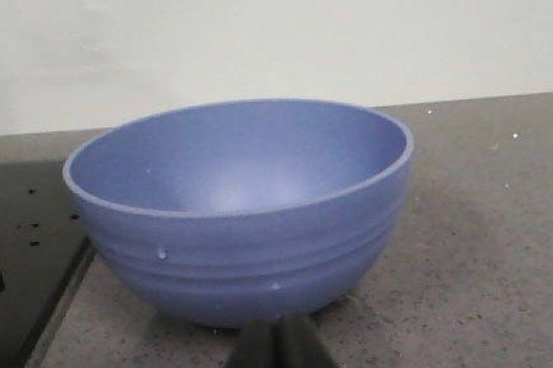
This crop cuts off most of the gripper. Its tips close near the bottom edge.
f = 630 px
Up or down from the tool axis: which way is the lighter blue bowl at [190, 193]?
It's down in the gripper's frame.
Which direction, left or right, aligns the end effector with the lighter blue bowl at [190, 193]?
Easy: left.
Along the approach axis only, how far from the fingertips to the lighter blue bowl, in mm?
Roughly 217mm ahead of the tips.
